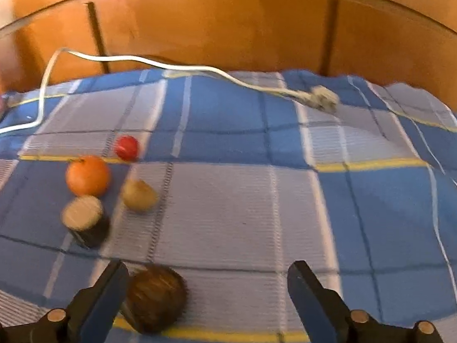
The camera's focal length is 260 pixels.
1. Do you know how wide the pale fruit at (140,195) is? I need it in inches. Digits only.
1.2
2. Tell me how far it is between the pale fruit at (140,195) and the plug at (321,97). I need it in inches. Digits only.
9.5
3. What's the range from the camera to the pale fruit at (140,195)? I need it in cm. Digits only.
19.4
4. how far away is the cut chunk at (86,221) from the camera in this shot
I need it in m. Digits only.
0.171
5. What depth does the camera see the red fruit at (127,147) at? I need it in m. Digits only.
0.235
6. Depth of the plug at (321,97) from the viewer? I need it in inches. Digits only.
10.9
